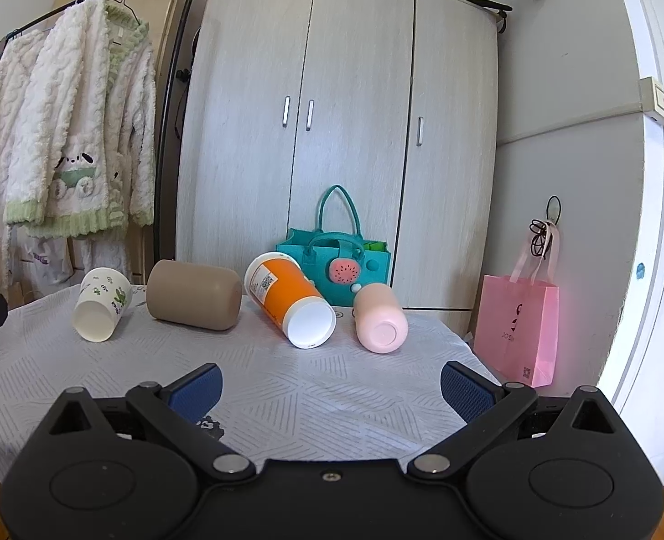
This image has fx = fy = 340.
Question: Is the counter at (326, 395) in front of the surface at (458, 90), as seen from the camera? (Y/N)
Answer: Y

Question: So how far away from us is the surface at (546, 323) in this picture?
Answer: Close to 69.4cm.

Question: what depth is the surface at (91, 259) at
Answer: The depth is 89.1cm.

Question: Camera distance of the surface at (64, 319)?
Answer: Around 33.3cm.

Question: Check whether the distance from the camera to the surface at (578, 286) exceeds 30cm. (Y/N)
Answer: Y

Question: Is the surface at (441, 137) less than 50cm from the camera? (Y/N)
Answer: N

